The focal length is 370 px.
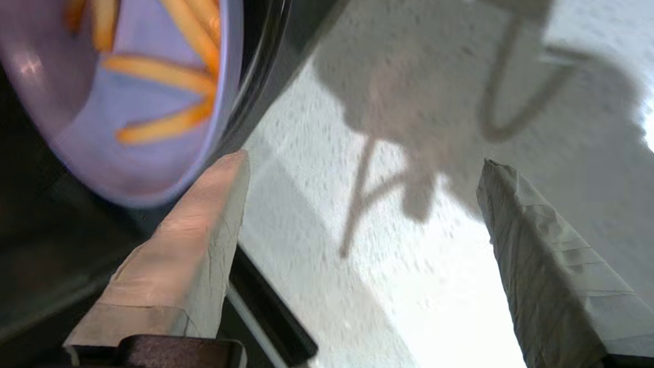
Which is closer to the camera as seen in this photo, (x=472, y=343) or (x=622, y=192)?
(x=622, y=192)

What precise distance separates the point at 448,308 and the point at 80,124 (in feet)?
0.86

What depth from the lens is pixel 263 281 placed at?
29.0cm

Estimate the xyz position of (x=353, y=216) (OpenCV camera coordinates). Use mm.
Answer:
(17, 20, 232)

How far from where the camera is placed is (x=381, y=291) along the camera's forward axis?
238mm

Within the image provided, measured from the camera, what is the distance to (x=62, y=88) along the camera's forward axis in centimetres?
24.8

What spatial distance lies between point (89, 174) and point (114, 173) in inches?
0.60

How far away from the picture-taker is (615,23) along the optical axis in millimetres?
142

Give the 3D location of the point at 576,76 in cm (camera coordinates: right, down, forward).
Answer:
(10.4, -4.5, 15.4)

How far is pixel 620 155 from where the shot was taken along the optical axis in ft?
0.50

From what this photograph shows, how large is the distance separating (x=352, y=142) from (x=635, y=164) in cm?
13.2

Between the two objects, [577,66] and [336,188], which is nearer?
[577,66]

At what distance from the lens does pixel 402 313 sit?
23.5 cm

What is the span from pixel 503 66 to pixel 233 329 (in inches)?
11.37

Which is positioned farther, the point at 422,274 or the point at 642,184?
the point at 422,274

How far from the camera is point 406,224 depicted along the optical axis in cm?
21.5

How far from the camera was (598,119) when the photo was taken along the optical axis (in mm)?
154
